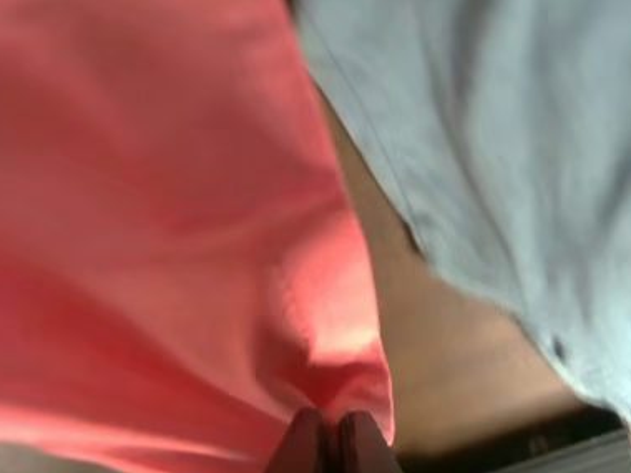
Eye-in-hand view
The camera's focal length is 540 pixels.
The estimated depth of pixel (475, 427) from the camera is 30.5 centimetres.
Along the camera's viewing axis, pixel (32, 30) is 16.4 centimetres out.
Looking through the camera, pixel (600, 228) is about 20.0 centimetres away.
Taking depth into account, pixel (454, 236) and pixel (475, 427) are 14.2 centimetres apart.
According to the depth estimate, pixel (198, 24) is 16.7 centimetres from the camera.
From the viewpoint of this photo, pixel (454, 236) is 22.1 centimetres away.
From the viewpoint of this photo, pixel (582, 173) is 19.0 centimetres away.
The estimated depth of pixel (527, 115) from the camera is 18.2 centimetres.
